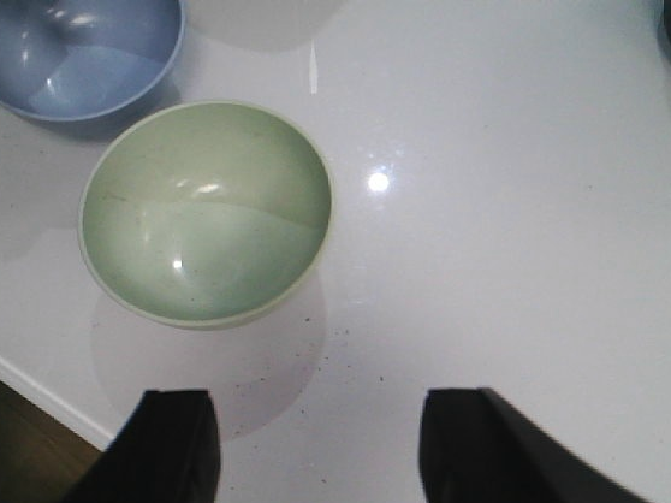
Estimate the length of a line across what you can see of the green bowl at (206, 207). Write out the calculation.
Real span: about 12.6 cm
Edge pixels: (79, 214), (330, 214)
Span in the image = 330 - 79 = 251 px
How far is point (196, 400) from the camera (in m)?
0.107
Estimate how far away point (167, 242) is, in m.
0.348
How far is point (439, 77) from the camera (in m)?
0.411
